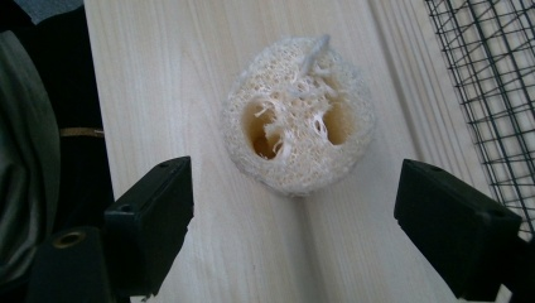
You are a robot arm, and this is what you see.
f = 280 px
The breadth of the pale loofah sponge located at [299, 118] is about 2.3 in.
